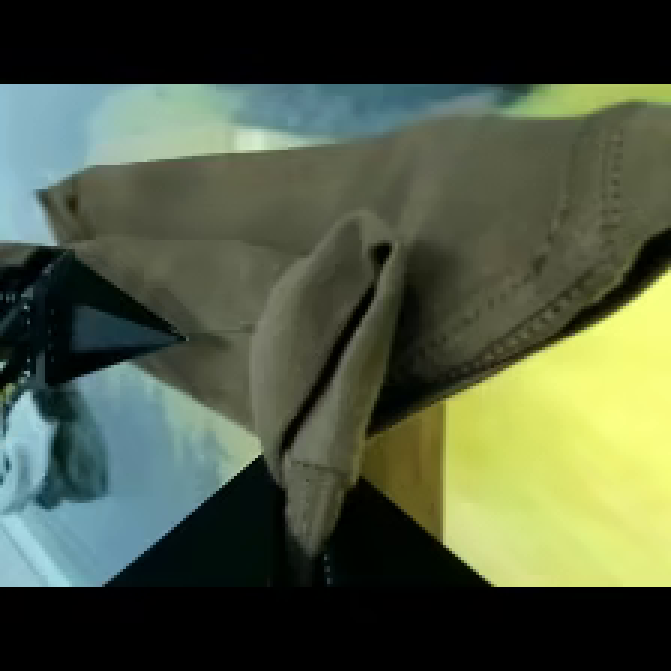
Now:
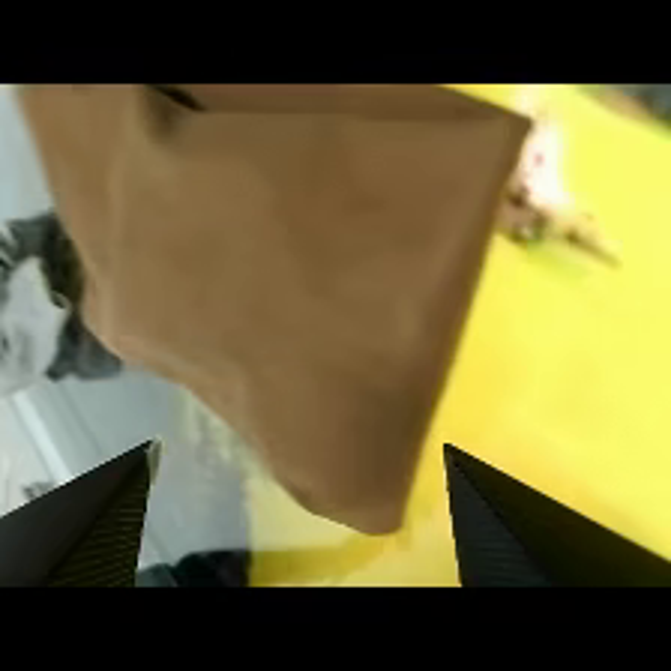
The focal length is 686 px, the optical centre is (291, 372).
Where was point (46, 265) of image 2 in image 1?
[39, 396]
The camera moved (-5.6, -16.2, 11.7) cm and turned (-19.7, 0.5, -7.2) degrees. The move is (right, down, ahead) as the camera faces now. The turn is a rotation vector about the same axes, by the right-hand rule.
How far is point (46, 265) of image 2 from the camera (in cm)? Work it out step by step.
Match in image 1: (39, 396)
Lens distortion: small
With the camera's turn undone = (39, 396) rotated by (19.7, -0.5, 7.2) degrees = (32, 118)
Shift in y = 118 - 265 = -147 px
Pixels from centre = 118 - 372 = -254 px
Depth = (focal length × move down - pixels from centre × move ahead) / shift = (686 × (-16.2) - (-254) × 11.7) / (-147) = (-11113.2 - (-2971.8)) / (-147) = -8141.4 / (-147) = 55.4 cm
